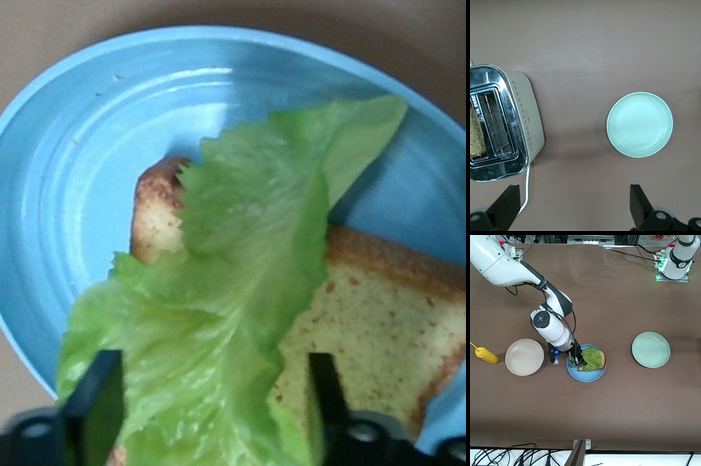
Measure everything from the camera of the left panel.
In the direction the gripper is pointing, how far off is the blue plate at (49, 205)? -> Roughly 5.7 cm.
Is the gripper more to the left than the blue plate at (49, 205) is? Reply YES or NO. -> NO.
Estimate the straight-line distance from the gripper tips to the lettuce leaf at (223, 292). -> Roughly 3.0 cm.
